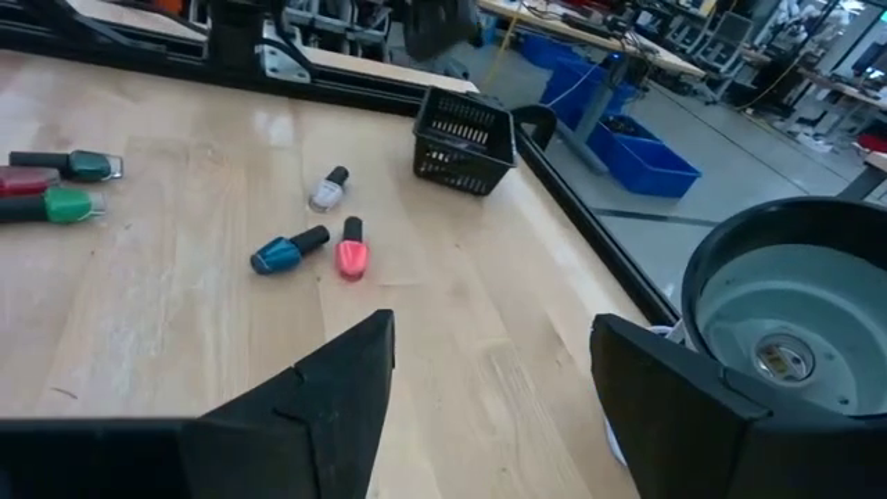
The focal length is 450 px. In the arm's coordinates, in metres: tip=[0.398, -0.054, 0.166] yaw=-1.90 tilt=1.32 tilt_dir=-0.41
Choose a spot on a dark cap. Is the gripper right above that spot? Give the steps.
Dark cap: at (312, 237)
Spot straight below the gripper: below the picture
Error right in the picture ~ -0.075 m
Error up in the picture ~ 0.205 m
Picture right, in the arm's axes = (cos(yaw), sin(yaw)) = (cos(-1.90), sin(-1.90)) = (-0.323, -0.946)
Picture up, in the arm's axes = (-sin(yaw), cos(yaw)) = (0.946, -0.323)
Move = error right * picture right + error up * picture up = -0.075 * (-0.323, -0.946) + 0.205 * (0.946, -0.323) = (0.218, 0.005) m
Goal = tip + move = (0.398, -0.054) + (0.218, 0.005) = (0.616, -0.049) m
Distance to move = sqrt(0.218**2 + 0.005**2) = 0.218 m
Lined up (within 0.02 m)? 0.218 >= 0.02, so no
